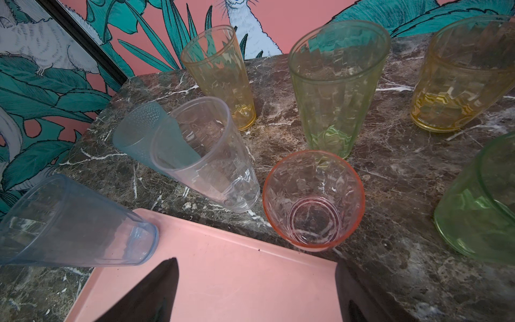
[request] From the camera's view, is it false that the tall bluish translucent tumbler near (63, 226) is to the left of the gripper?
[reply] no
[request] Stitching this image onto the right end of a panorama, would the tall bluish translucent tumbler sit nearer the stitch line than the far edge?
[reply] yes
